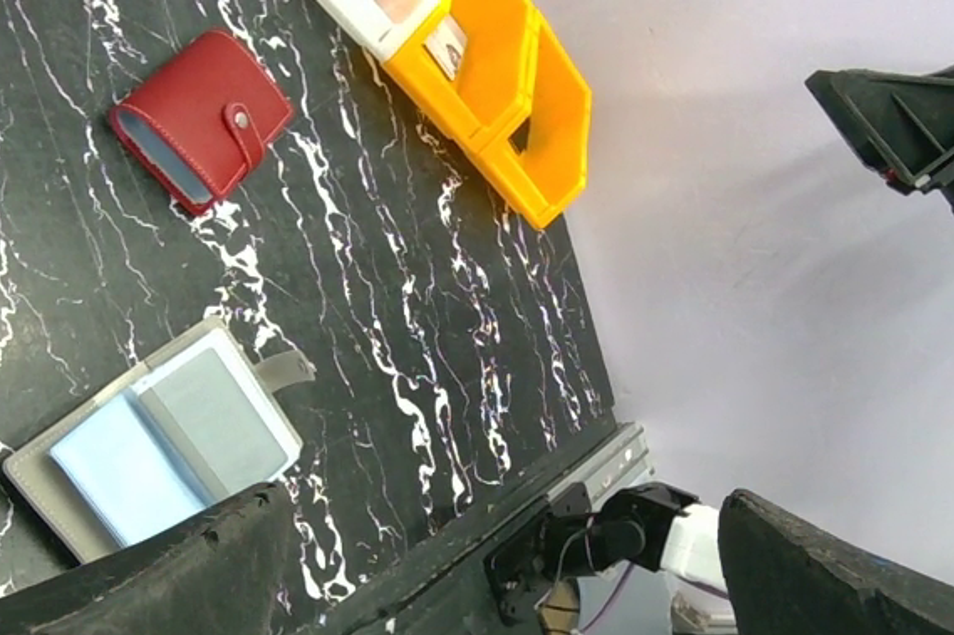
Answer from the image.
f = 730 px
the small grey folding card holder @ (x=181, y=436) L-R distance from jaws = left 184mm
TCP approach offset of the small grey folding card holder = 167mm
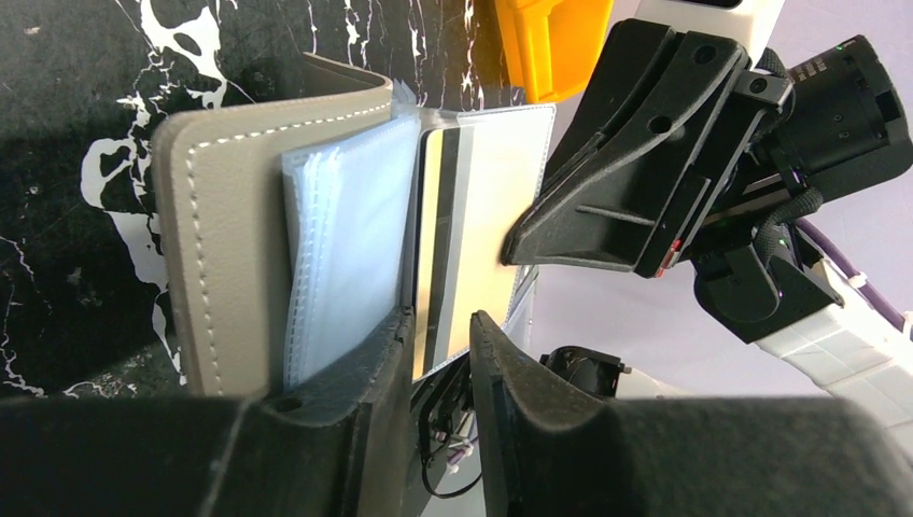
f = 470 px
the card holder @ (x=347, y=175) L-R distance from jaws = left 17mm
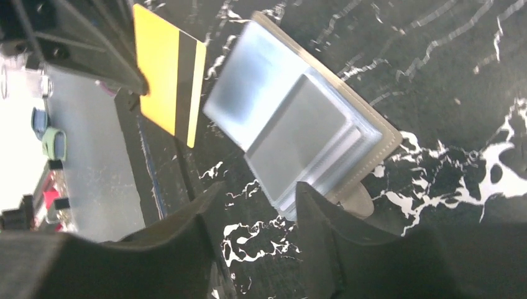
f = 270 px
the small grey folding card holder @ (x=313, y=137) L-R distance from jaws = right 43mm
